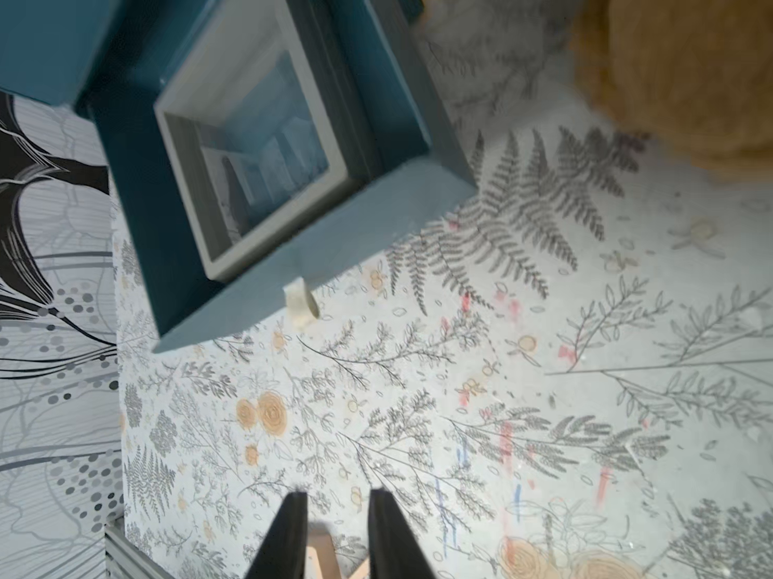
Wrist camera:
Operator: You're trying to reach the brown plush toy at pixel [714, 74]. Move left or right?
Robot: Right
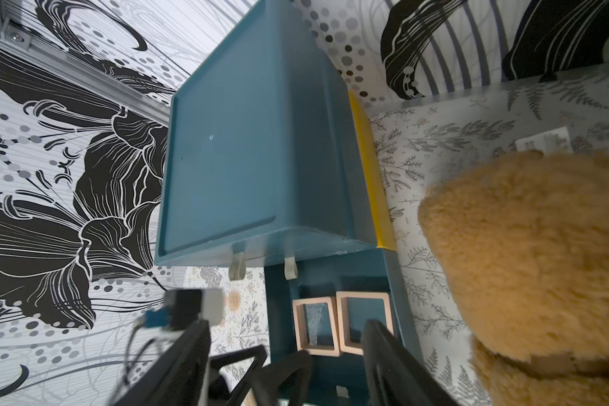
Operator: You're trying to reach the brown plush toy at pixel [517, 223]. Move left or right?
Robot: Right
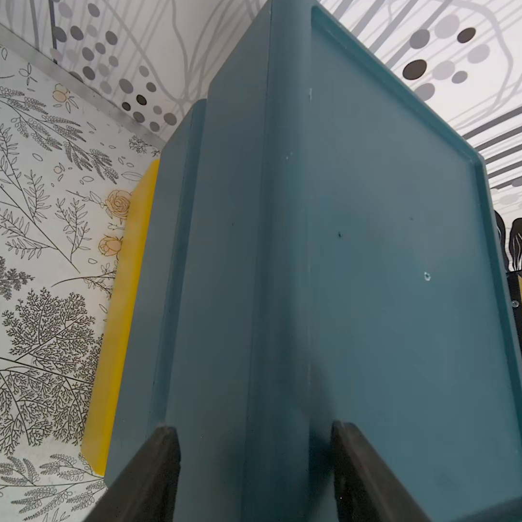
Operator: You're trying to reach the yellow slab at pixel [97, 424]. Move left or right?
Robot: Left
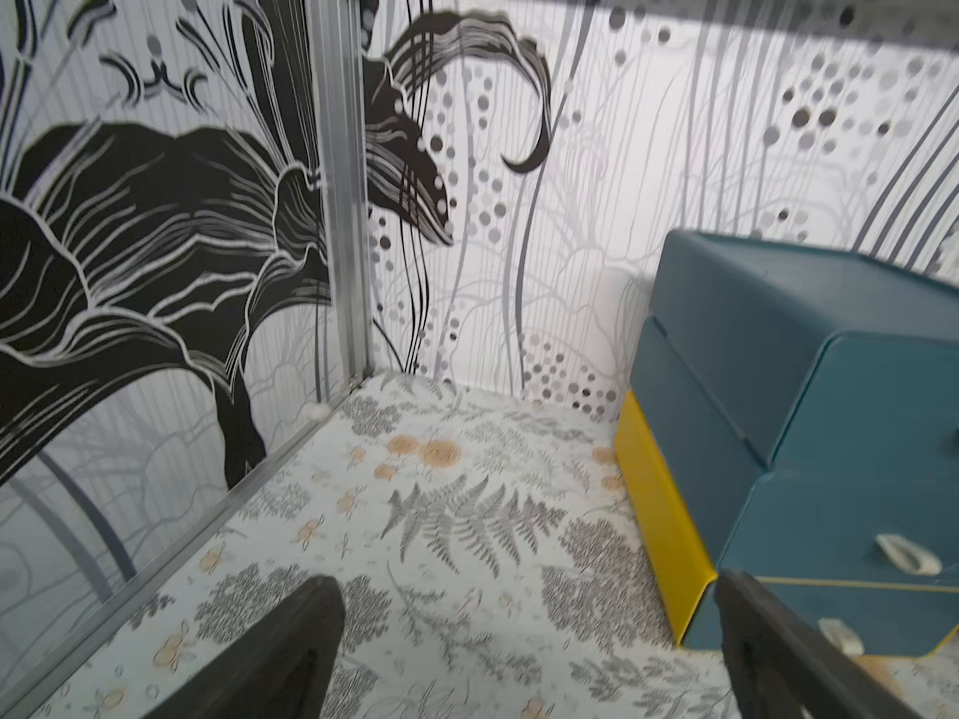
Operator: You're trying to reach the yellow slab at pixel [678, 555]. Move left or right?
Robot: Right
